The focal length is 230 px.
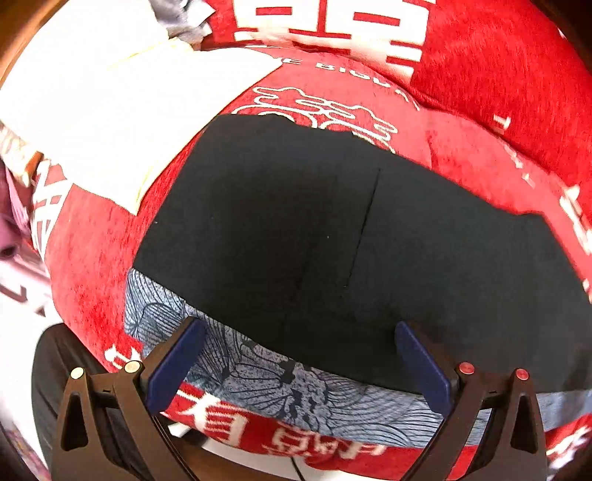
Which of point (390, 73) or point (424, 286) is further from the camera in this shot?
point (390, 73)

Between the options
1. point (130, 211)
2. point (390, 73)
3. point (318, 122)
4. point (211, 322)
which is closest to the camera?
point (211, 322)

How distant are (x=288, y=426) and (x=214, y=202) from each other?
0.151 meters

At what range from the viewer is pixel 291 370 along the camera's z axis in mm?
100

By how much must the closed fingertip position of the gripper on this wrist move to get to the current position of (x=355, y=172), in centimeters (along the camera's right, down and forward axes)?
(3.5, -8.4, 0.1)

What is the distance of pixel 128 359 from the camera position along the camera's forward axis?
4.78 inches

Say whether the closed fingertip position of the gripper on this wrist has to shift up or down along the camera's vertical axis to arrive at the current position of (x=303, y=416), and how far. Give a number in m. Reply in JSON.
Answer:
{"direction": "down", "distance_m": 0.048}

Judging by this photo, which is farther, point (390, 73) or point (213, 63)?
point (390, 73)

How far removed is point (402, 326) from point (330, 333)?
0.036m

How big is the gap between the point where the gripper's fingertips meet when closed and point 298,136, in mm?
111

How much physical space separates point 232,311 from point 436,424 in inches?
5.27

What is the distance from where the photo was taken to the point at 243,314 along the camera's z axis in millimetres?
106

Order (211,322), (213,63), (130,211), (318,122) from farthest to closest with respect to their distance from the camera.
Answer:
(213,63) > (318,122) > (130,211) > (211,322)

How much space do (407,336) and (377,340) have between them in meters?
0.018

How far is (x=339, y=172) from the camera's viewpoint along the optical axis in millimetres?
130

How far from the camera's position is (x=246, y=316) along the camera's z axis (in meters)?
0.106

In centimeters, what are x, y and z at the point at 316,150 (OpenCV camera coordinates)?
(1.2, -6.4, 13.3)

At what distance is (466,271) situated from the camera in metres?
0.119

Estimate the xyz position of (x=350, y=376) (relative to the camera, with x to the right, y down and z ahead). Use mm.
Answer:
(26, 62, 99)

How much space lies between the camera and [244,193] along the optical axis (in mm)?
122

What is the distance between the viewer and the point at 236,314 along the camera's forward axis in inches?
4.16

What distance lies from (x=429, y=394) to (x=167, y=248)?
0.146 m

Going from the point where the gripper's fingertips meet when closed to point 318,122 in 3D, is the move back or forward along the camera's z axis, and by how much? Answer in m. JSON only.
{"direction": "forward", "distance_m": 0.057}

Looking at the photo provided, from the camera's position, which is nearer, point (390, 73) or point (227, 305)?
point (227, 305)

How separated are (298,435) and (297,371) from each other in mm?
69

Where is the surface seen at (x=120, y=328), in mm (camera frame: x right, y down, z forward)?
(-132, 56, 126)

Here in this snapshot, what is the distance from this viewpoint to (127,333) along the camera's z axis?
104mm
